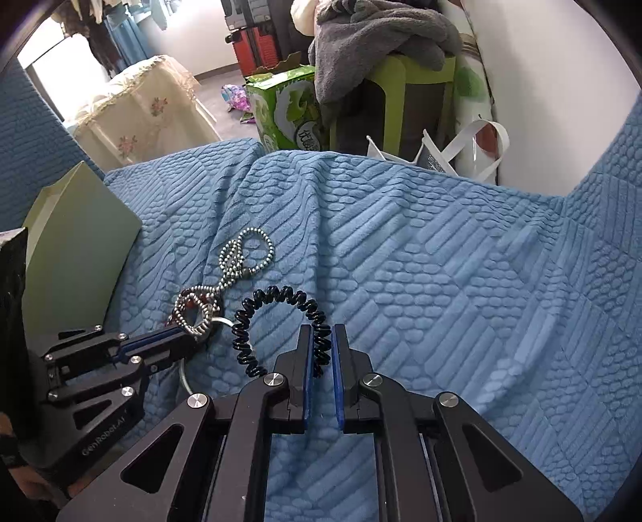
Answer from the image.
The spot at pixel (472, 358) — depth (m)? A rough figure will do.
0.14

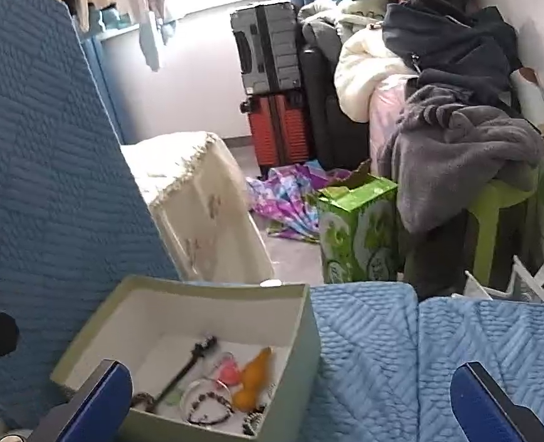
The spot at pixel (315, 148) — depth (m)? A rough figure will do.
1.68

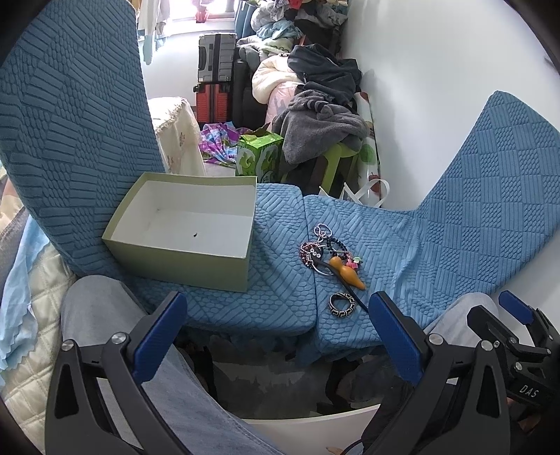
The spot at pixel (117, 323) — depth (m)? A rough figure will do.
0.17

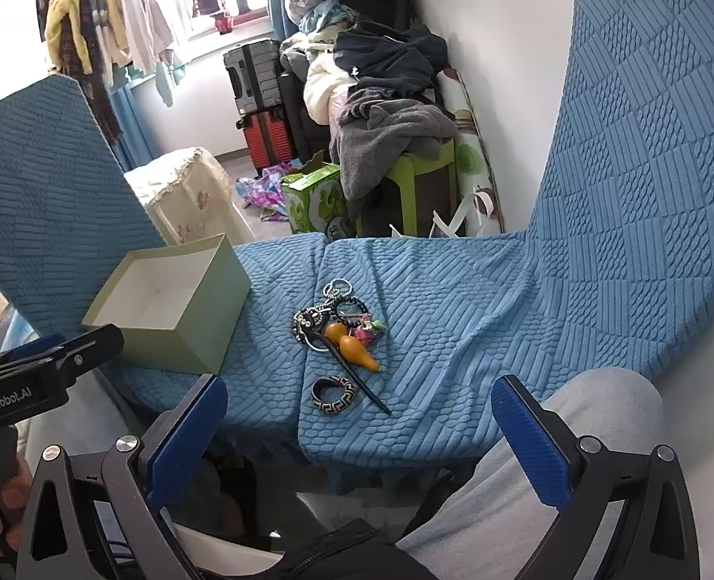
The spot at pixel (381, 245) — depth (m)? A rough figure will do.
0.52

